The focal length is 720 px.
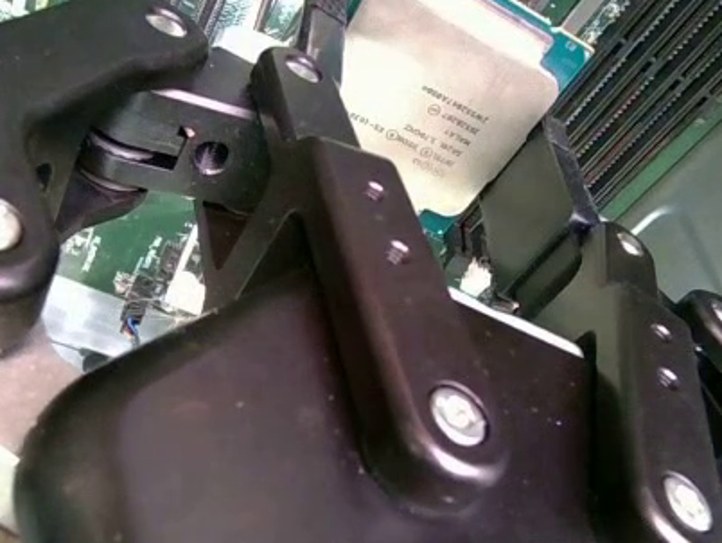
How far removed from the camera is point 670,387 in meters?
0.083

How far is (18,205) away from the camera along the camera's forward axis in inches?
2.44

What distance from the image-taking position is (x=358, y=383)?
64 mm

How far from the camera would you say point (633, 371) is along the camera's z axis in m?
0.081

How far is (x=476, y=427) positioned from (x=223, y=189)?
5.8 centimetres

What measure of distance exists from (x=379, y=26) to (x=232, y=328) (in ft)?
0.253

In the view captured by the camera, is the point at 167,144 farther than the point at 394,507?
Yes

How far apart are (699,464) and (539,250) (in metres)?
0.055

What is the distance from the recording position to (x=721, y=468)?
10.1 centimetres

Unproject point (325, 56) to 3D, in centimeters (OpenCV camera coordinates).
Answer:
(-0.6, -3.4, 11.6)

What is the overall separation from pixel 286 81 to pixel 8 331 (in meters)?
0.051

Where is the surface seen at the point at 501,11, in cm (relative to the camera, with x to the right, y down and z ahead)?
(2.5, -4.7, 13.1)

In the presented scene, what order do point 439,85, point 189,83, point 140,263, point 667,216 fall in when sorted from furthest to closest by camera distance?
point 140,263 > point 667,216 > point 439,85 > point 189,83

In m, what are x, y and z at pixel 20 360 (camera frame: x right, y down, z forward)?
(-0.031, 0.008, 0.064)

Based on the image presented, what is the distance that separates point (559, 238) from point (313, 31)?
0.053m

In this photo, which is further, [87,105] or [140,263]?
[140,263]

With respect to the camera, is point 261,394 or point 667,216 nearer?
point 261,394

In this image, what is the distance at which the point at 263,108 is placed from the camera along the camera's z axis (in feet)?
0.322

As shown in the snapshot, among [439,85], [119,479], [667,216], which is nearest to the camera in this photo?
[119,479]

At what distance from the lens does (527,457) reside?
0.070m

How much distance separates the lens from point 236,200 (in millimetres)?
106

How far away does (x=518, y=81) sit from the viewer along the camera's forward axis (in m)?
0.130

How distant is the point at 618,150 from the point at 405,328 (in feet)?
0.531
